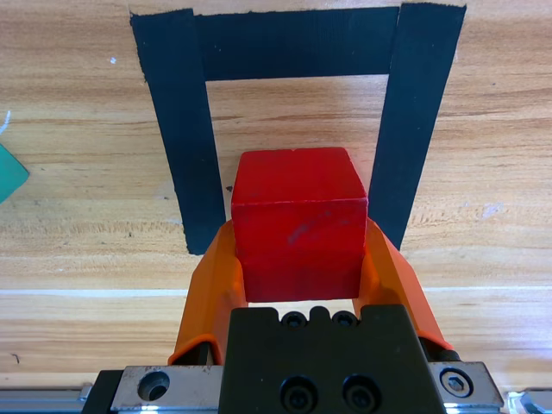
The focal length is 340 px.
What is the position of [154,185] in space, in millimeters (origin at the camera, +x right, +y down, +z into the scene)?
(-51, -10, 142)

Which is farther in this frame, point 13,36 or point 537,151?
point 537,151

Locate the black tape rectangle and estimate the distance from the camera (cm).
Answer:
(185, 129), 12.7 cm

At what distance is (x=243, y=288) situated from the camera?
11.0 cm

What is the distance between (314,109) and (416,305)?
0.239 ft

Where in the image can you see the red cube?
[299, 224]

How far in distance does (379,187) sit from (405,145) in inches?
0.81

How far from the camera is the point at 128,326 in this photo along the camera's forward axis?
20.5cm

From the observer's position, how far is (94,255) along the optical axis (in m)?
0.168

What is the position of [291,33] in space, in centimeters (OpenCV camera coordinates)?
(0.5, -5.6, 10.6)

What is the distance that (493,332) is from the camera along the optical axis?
0.669 ft

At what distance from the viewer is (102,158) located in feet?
0.442

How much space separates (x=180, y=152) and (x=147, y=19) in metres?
0.046

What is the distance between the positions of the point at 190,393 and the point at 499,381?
261 millimetres

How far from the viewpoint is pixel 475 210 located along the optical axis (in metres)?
0.148

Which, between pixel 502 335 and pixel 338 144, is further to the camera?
pixel 502 335

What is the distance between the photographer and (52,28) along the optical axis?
10.6 cm

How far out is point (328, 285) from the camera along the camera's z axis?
4.52 inches

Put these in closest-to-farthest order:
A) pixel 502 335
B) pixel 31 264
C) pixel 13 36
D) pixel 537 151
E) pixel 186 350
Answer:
pixel 186 350
pixel 13 36
pixel 537 151
pixel 31 264
pixel 502 335
